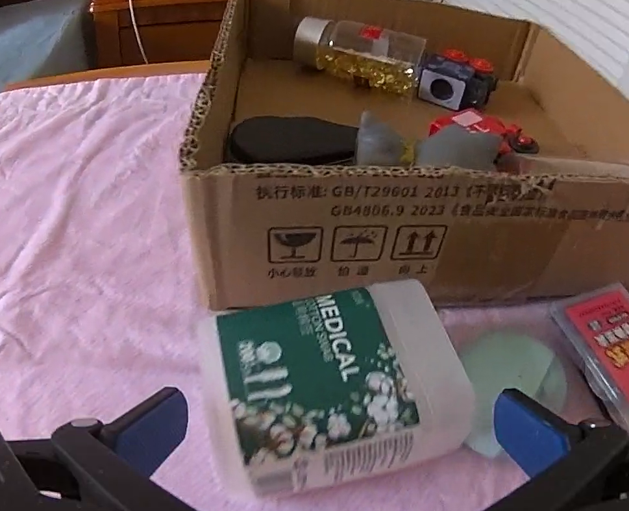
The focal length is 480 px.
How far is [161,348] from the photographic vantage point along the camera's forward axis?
0.631 ft

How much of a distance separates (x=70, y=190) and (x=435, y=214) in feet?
0.676

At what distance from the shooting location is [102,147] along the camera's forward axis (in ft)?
0.944

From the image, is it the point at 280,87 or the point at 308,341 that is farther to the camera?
the point at 280,87

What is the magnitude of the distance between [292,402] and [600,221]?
0.488 ft

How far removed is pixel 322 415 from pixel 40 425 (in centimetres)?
11.6

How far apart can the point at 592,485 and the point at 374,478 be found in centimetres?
10.4

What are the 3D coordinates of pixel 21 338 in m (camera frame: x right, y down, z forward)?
(-0.133, 0.036, 0.187)

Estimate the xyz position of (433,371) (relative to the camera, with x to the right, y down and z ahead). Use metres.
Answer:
(0.037, 0.036, 0.146)

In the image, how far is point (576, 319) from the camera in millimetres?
194

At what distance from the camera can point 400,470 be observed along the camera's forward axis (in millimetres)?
163

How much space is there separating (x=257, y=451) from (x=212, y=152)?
0.124 m

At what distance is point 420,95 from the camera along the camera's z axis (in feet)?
1.075

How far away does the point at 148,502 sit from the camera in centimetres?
6.7

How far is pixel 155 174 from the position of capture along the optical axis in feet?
0.887

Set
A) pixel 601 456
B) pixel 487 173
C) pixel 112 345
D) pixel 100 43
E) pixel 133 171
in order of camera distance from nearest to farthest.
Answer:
pixel 601 456
pixel 487 173
pixel 112 345
pixel 133 171
pixel 100 43

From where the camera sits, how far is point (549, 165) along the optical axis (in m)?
0.203

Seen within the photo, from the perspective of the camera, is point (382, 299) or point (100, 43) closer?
point (382, 299)

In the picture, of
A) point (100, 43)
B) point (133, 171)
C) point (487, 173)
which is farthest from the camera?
point (100, 43)

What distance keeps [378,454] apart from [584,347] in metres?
0.111

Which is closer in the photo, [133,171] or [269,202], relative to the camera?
[269,202]

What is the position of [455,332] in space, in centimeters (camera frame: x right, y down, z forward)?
(6.2, 3.4, 20.7)

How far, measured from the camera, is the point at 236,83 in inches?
12.16
